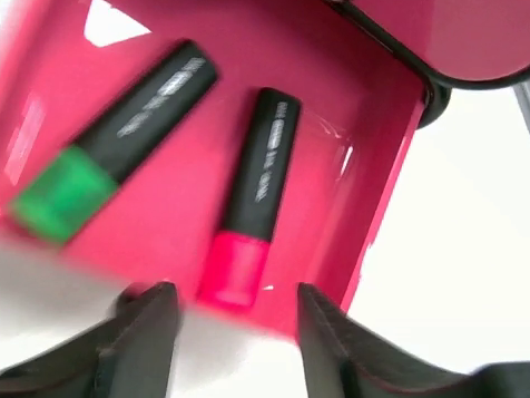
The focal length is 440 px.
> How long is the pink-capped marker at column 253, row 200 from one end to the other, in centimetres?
I'd say 10.7 centimetres.
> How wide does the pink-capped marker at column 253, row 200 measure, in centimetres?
Something like 2.3 centimetres.
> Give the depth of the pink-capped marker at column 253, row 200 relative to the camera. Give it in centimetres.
Looks like 20.6 centimetres.
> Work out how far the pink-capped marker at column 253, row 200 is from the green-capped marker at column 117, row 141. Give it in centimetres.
6.6 centimetres
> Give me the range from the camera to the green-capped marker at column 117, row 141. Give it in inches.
That's 7.0 inches.
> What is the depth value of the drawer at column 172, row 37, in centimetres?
19.5 centimetres, roughly.
